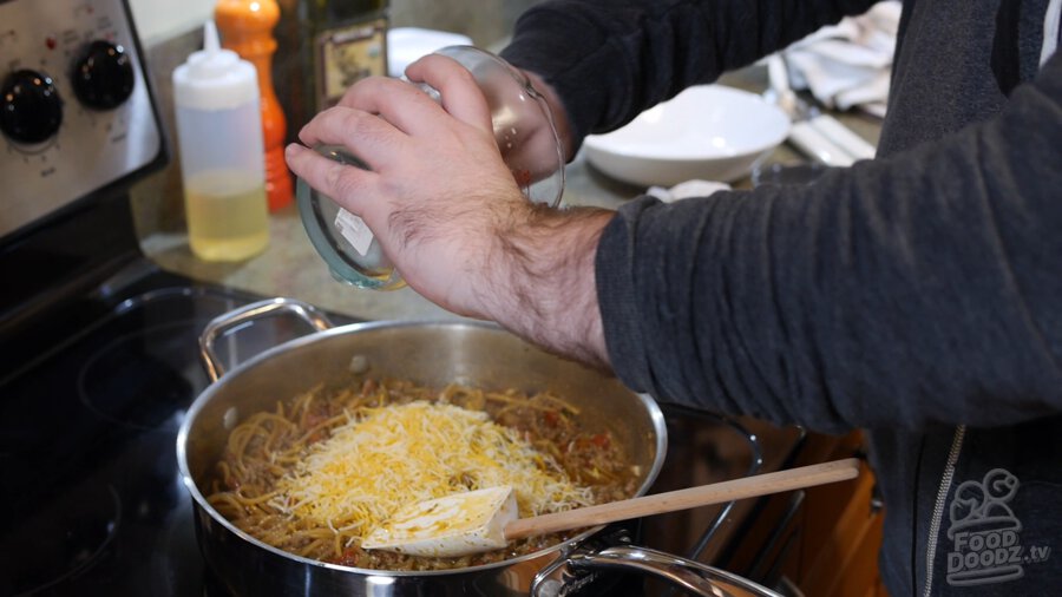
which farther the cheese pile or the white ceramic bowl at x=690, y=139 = The white ceramic bowl
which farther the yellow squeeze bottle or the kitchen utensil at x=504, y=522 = The yellow squeeze bottle
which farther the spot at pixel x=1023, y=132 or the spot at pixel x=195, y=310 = The spot at pixel x=195, y=310
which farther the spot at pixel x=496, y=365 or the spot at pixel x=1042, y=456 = The spot at pixel x=496, y=365
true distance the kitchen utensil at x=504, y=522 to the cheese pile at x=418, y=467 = 10.3 cm
